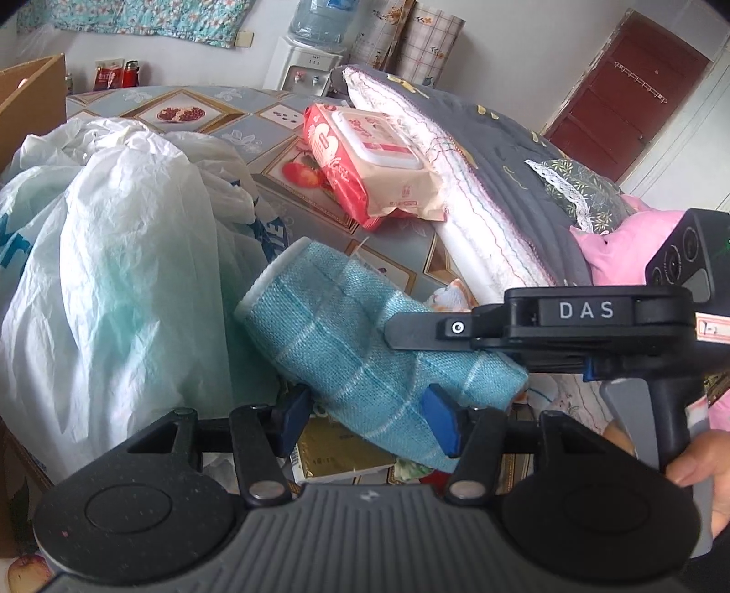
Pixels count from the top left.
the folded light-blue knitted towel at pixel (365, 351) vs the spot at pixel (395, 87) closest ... The folded light-blue knitted towel at pixel (365, 351)
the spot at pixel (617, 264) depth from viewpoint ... 391 mm
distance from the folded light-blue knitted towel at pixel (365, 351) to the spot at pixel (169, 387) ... 77 mm
